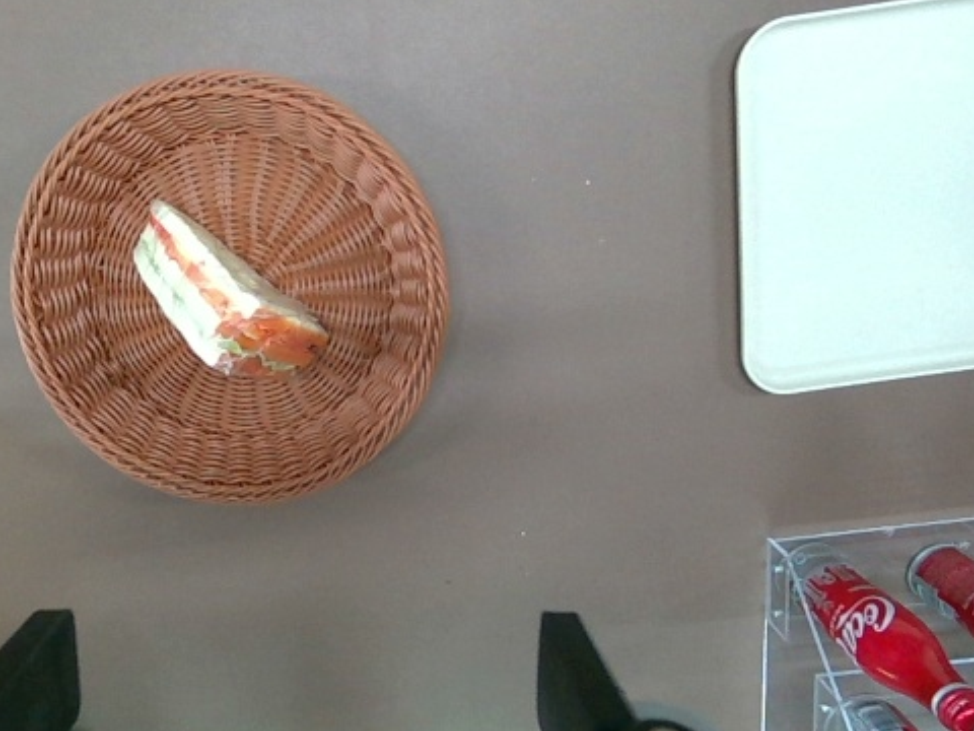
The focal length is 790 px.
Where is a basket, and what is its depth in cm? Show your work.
Position in the image: (252, 153)
Edge pixels: (13, 287), (447, 287)
Size in pixels = 447 - 13 = 434 px
Actual size ≈ 29.1 cm
Distance from the camera = focal length × actual size / size in pixels = 790 × 29.1 / 434 = 53.0 cm
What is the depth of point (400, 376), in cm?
55.1
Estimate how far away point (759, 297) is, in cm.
57.6
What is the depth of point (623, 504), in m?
0.621
